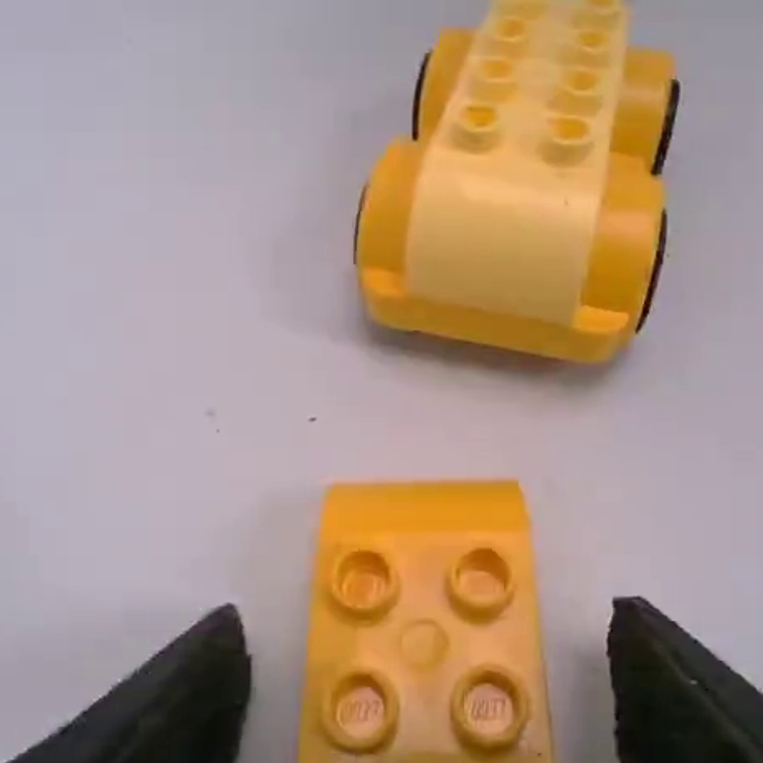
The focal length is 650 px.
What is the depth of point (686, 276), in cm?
15.3
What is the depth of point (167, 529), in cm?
11.8
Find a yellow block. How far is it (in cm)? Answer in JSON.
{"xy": [425, 694], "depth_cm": 8.2}
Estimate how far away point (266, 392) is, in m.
0.135
